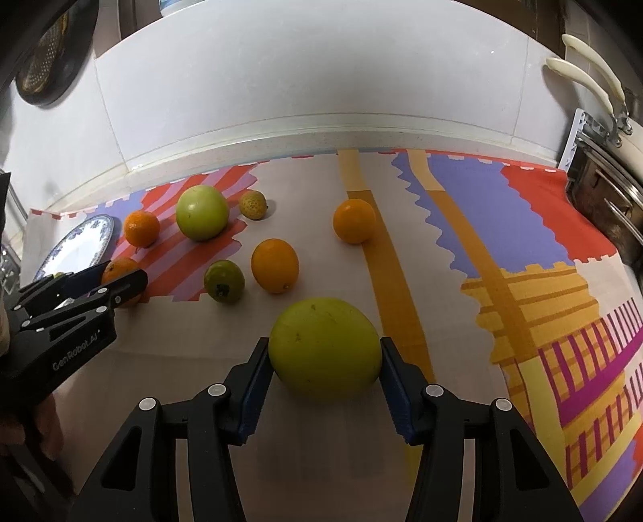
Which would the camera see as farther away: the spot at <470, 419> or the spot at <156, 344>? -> The spot at <156, 344>.
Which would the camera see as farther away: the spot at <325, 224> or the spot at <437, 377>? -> The spot at <325, 224>.
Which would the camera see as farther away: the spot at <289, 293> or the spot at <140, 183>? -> The spot at <140, 183>.
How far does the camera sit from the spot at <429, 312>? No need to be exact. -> About 0.15 meters.
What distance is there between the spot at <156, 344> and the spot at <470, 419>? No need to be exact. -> About 0.18 meters.
